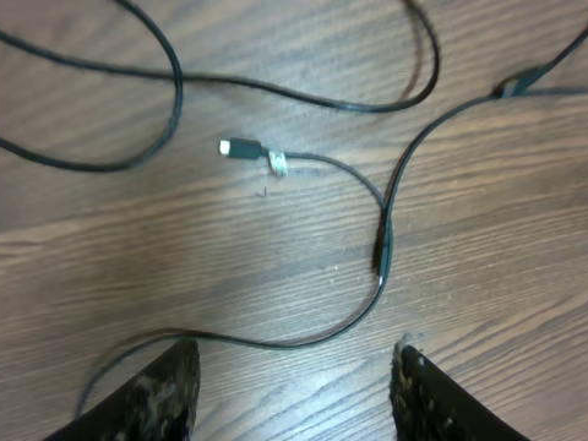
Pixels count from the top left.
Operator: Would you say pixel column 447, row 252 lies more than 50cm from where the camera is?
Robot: No.
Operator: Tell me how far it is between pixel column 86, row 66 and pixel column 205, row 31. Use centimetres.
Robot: 8.0cm.
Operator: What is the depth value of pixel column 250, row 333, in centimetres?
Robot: 29.6cm.
